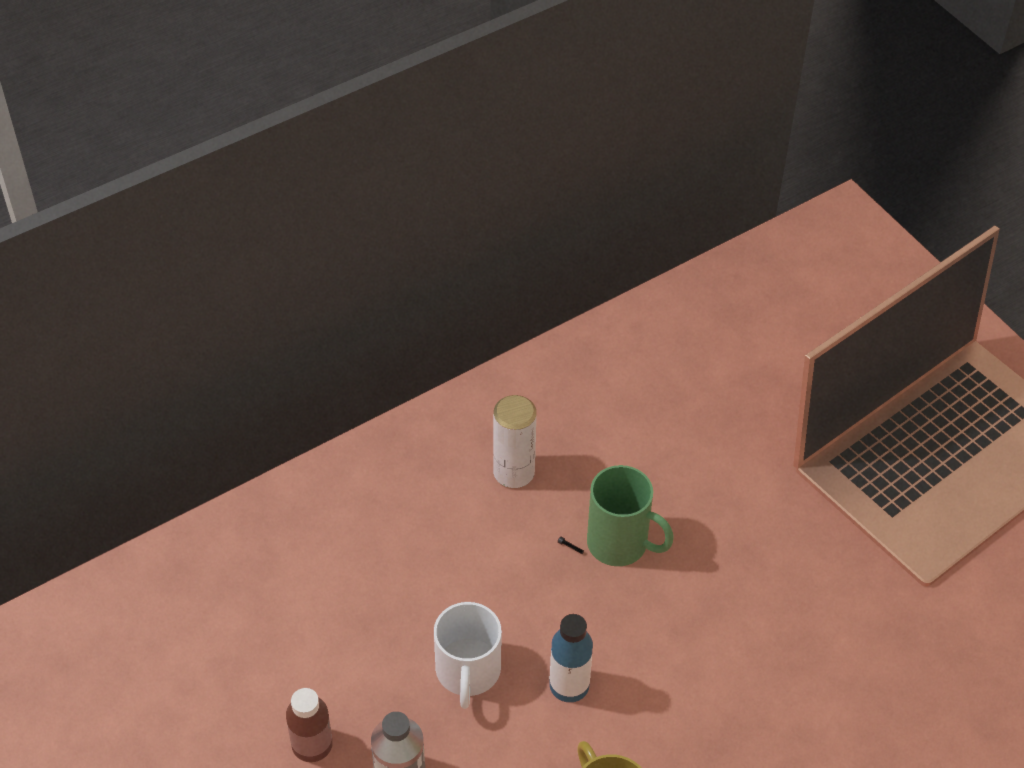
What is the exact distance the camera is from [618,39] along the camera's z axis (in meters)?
2.365

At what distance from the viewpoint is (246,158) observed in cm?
212.3

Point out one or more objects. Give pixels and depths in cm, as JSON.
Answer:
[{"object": "can", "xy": [514, 441], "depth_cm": 222.0}]

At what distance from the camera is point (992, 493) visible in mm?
2291

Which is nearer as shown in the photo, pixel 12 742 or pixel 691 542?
pixel 12 742

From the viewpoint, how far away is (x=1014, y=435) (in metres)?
2.349

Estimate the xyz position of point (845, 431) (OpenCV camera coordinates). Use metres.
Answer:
(0.433, 0.062, 2.343)

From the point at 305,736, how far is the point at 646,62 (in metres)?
1.015

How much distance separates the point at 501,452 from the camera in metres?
2.248

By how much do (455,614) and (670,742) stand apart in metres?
0.290

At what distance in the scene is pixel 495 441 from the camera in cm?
224.6

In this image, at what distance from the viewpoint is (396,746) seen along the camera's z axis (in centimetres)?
196.6

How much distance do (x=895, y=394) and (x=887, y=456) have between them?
3.84 inches

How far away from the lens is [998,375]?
241.0cm

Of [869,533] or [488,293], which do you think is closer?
[869,533]

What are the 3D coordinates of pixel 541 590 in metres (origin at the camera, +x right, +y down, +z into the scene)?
(0.036, 0.253, 2.211)

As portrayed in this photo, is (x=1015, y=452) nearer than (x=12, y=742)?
No

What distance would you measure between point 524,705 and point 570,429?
1.340ft
